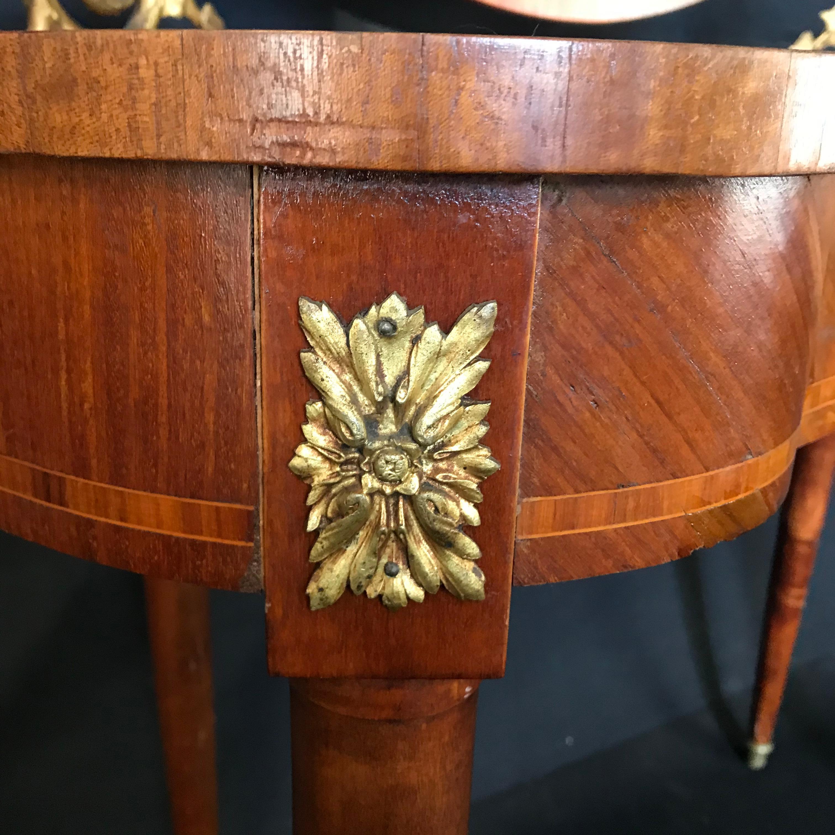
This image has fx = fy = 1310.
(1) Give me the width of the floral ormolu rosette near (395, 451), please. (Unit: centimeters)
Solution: Roughly 3.6 cm
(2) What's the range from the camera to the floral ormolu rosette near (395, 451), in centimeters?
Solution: Roughly 23.5 cm
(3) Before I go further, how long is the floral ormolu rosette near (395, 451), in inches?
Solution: Roughly 2.2 in
